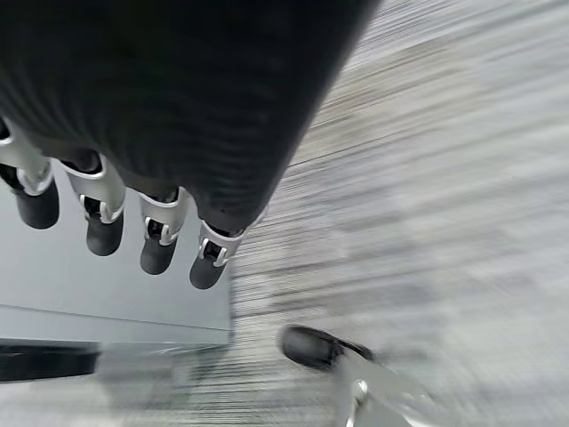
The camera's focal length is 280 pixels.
* **the point at x=318, y=408 camera range:** 614 mm.
* **the point at x=35, y=164 camera range:** 89 mm.
* **viewer distance to the point at x=207, y=146:** 53 mm.
